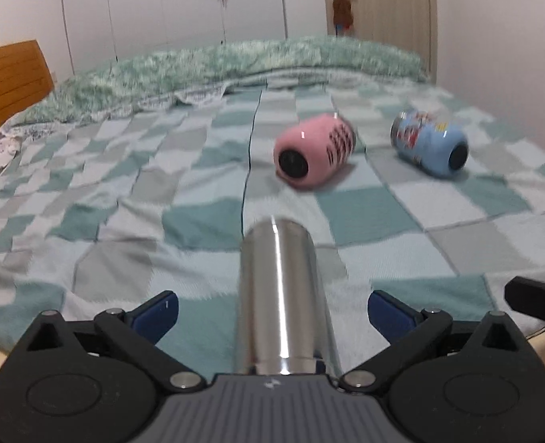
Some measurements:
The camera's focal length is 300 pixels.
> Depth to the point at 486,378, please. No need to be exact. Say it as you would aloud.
five centimetres
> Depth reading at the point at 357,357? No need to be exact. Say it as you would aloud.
eighteen centimetres
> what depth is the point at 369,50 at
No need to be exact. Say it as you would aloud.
ninety-two centimetres
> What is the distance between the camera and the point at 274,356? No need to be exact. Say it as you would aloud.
fourteen centimetres
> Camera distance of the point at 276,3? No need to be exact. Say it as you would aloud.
one hundred sixty-four centimetres
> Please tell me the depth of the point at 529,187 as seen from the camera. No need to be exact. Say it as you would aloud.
thirty-two centimetres
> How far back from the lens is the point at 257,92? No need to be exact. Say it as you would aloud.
eighty-three centimetres
